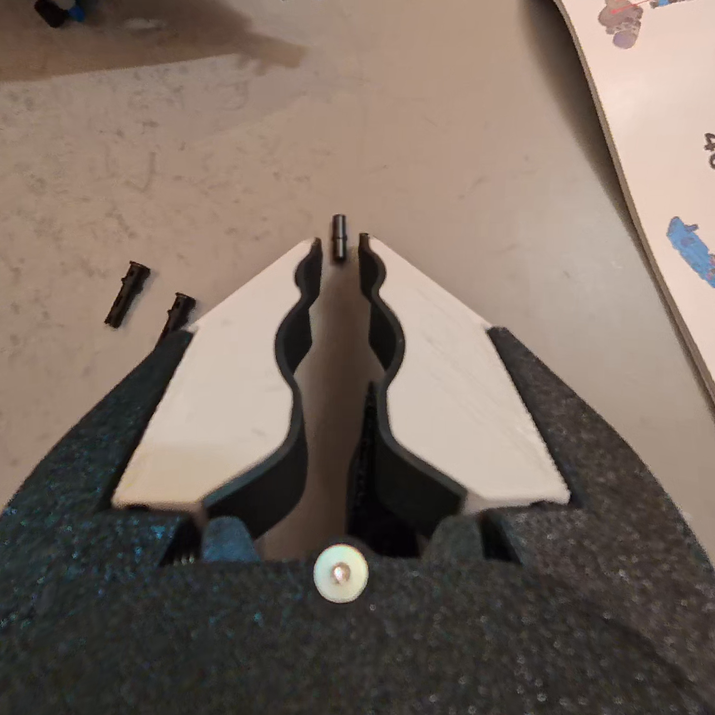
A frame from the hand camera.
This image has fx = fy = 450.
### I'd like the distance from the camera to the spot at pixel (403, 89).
15.6 centimetres.

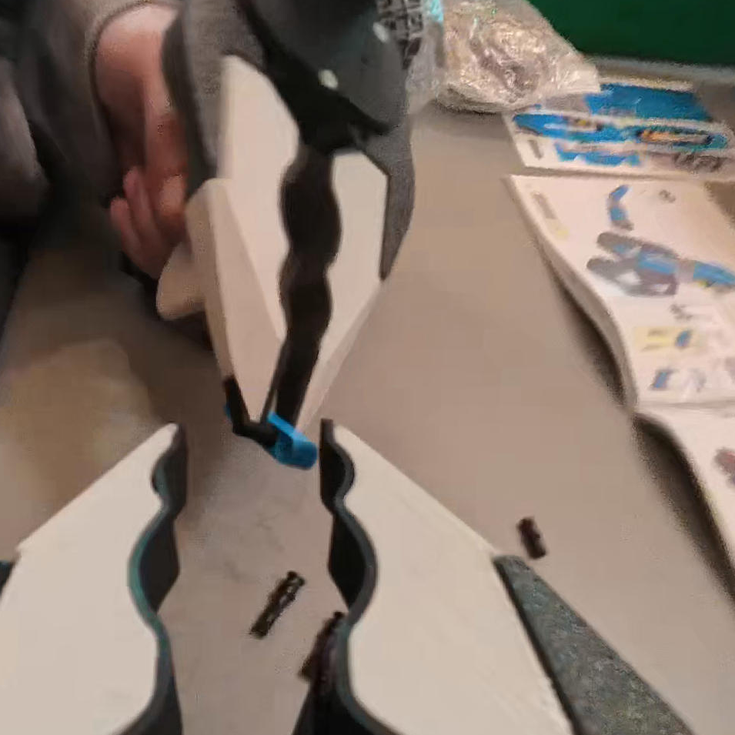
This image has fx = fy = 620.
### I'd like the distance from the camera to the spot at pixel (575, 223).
40.6 centimetres.

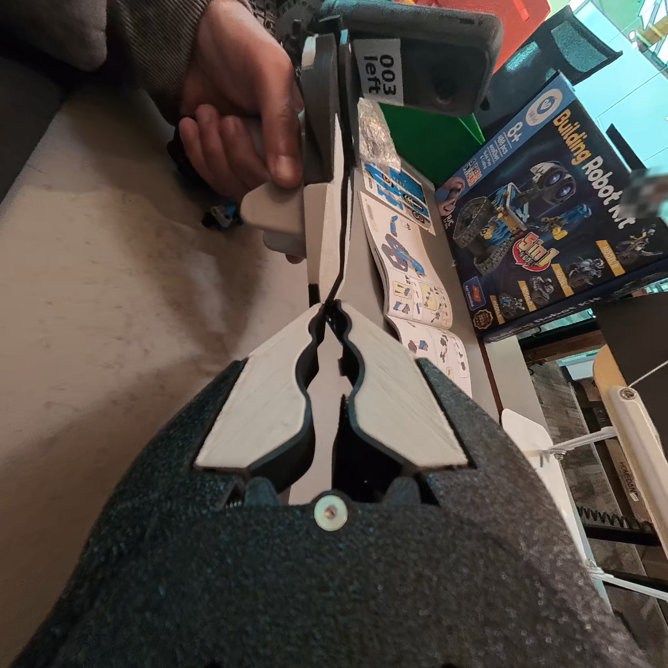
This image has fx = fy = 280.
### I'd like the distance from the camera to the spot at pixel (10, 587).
10.3 centimetres.

